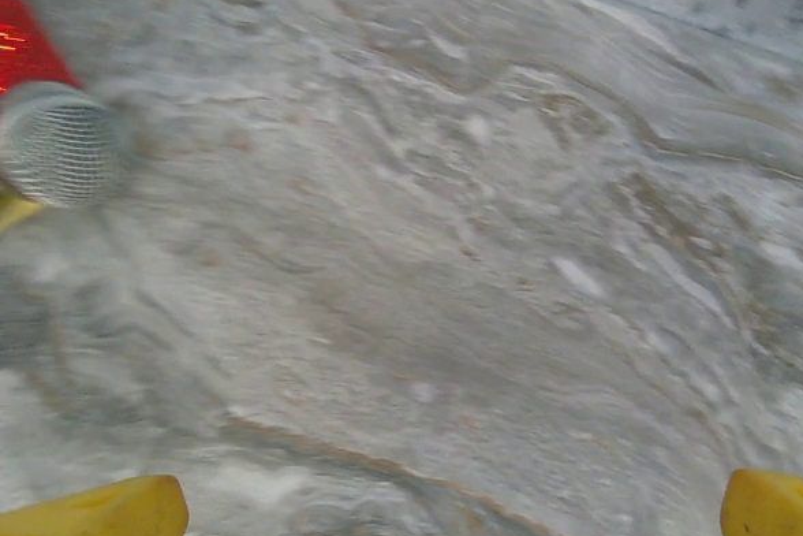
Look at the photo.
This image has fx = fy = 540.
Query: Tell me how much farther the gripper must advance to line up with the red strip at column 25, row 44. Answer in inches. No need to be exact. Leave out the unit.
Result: 8
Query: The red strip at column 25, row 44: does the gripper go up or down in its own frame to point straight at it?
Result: up
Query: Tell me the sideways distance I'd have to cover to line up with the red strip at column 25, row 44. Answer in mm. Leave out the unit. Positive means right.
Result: -196
